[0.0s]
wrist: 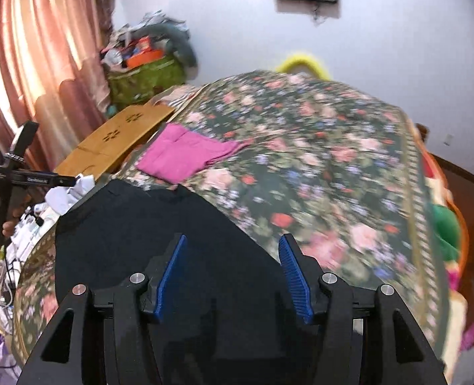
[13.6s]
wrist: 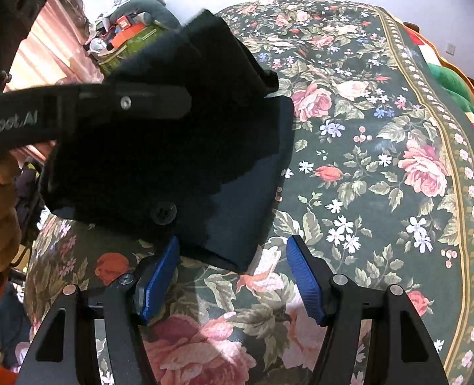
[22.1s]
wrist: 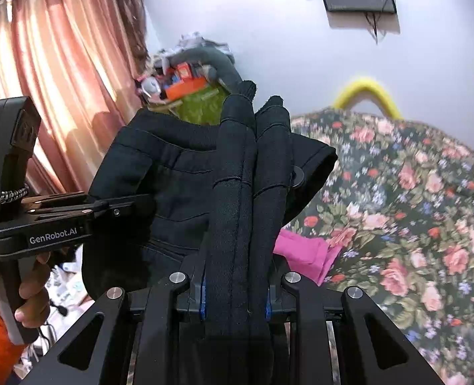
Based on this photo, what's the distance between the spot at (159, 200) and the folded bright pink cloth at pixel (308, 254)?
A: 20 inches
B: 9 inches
B
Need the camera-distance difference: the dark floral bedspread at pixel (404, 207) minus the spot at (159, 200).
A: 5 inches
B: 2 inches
A
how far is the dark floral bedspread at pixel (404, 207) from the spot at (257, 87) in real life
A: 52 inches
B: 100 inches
A
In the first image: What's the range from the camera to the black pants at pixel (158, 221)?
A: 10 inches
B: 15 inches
A
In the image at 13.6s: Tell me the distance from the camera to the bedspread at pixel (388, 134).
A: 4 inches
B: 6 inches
B
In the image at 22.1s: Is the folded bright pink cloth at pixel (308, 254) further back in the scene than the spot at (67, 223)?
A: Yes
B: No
A
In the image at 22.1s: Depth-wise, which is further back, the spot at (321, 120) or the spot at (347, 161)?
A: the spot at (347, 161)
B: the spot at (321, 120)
B
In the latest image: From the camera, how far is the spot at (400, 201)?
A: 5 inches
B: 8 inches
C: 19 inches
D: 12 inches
D
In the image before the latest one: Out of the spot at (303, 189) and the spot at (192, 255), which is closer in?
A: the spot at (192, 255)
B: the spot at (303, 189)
A
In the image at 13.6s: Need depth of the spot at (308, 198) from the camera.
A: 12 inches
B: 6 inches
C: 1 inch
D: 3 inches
B
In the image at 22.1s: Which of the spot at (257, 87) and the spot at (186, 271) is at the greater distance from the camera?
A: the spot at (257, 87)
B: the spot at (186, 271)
A
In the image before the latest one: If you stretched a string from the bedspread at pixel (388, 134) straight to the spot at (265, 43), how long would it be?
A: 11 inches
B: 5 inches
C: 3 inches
A
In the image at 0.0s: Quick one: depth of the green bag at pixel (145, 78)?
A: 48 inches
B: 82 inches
A
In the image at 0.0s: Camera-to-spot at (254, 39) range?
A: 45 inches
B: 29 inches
A
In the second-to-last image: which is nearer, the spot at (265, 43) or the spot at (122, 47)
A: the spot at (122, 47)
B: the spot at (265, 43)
B
